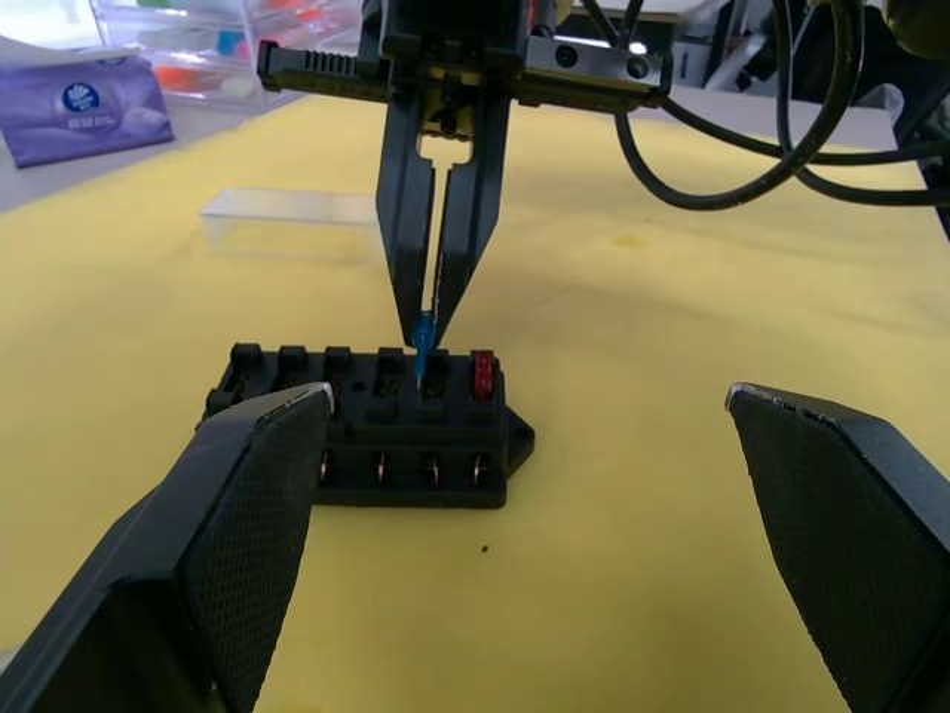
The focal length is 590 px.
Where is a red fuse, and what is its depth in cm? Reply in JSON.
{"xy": [483, 382], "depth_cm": 17.7}
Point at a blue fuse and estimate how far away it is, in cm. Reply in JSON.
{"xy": [423, 334], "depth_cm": 18.5}
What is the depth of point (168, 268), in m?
0.30
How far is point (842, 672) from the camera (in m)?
0.07
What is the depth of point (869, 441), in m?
0.07
